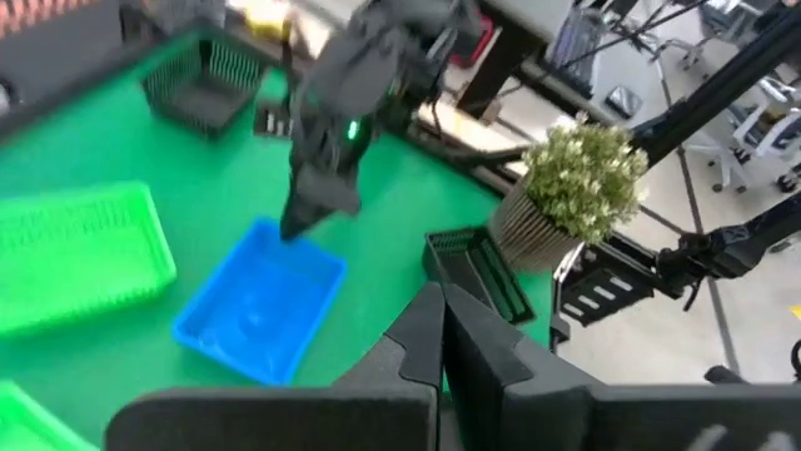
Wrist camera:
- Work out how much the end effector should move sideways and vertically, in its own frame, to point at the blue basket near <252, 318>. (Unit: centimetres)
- 17.3 centimetres to the left, 18.2 centimetres down
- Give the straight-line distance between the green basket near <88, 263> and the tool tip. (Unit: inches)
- 17.3 inches
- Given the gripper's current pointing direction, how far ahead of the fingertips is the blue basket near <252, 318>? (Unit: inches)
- 10.9 inches
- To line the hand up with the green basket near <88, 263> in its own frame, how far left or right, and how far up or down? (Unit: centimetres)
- 32.8 centimetres to the left, 11.5 centimetres down
